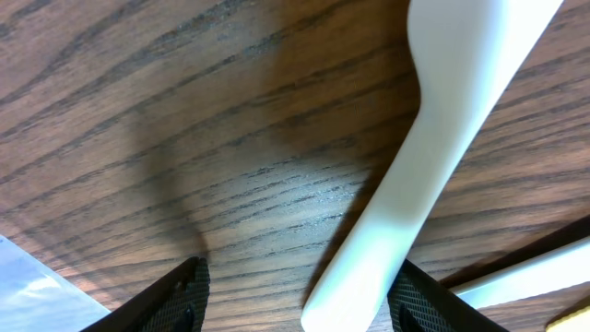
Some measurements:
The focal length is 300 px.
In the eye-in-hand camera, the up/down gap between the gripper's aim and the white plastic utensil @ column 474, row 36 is 2.8 inches up.
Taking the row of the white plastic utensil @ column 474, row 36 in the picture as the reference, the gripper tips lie below it.
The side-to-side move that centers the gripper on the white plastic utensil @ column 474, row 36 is 1.3 inches right.
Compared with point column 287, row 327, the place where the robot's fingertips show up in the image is higher.
